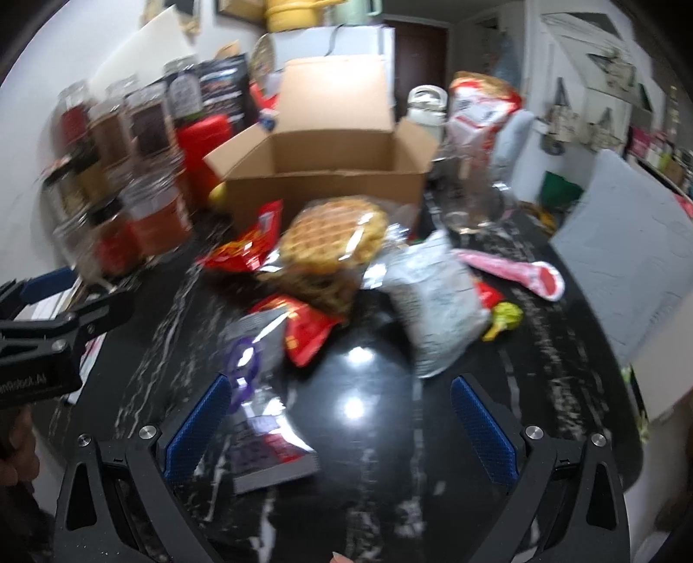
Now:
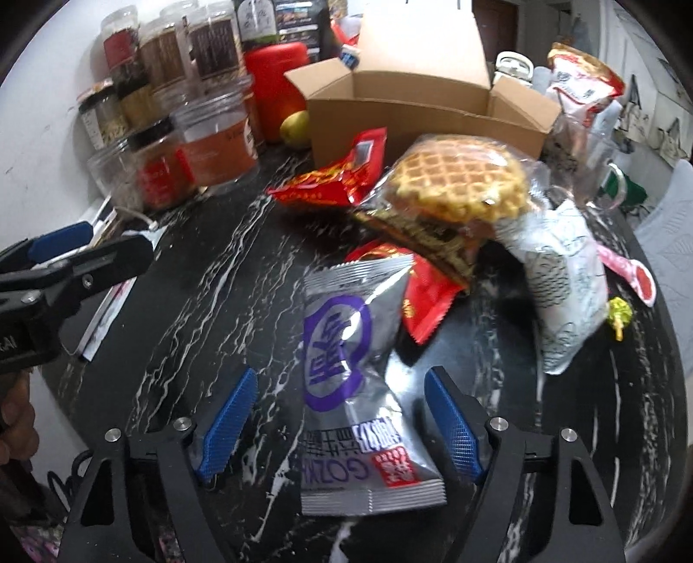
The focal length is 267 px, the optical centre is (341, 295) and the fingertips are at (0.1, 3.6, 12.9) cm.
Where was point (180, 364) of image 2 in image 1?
[145, 398]
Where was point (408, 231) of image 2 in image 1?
[295, 285]
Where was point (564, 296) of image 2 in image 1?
[419, 315]
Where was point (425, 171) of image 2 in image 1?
[302, 237]
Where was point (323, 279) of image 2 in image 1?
[236, 328]
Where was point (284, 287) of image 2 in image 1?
[213, 336]
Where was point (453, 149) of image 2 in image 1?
[325, 214]
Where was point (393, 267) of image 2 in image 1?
[277, 315]
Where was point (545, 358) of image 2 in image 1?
[416, 366]
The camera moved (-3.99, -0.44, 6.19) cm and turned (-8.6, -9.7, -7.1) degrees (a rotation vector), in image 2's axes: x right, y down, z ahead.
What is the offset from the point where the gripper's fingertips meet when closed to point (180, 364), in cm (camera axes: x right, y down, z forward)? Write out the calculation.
Match in image 1: (145, 398)
Lens distortion: too large to triangulate
Depth by eye ≈ 14.9 cm
Right of the camera ≈ -10.6 cm
Down from the camera ≈ 4.5 cm
Offset = (right, down, depth) − fingertips = (-10.6, 4.5, 14.9) − (0.1, 3.6, 12.9) = (-10.7, 0.9, 2.0) cm
If I closed now, would that point be between the fingertips? no
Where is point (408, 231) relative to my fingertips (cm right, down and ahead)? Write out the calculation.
Match in image 1: (295, 285)
Lens distortion: small
Corrected for the turn = (295, 285) rotated by (8.6, 9.7, 7.1) degrees = (344, 242)
Disparity in x = 344 − 408 = -64 px
Pixels from centre = 344 − 341 = 3 px
Depth = (focal length × move right − pixels from centre × move ahead) ÷ disparity = (267 × (-3.99) − 3 × 6.19) ÷ (-64) = (-1065.33 − 18.57) ÷ (-64) = -1083.9 ÷ (-64) = 16.9 cm
Right of the camera ≈ 4.5 cm
Down from the camera ≈ -4.2 cm
Offset = (right, down, depth) − fingertips = (4.5, -4.2, 16.9) − (0.1, 3.6, 12.9) = (4.4, -7.8, 4.0) cm
If I closed now, would that point be between the fingertips? no
